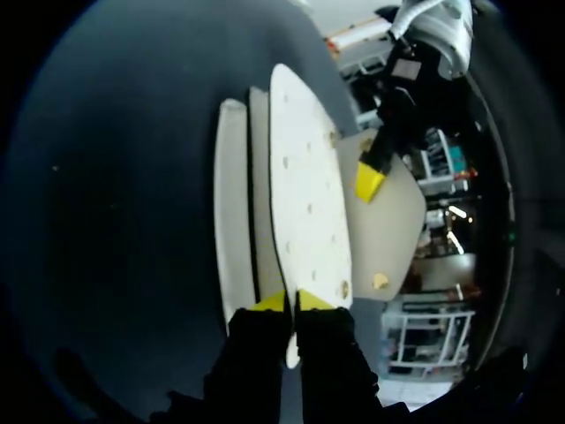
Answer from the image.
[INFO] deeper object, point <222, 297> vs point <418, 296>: point <418, 296>
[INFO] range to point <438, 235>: 288 cm
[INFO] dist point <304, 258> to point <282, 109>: 10 cm
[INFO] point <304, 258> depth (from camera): 12 cm
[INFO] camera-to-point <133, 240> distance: 8 cm
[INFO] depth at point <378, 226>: 18 cm
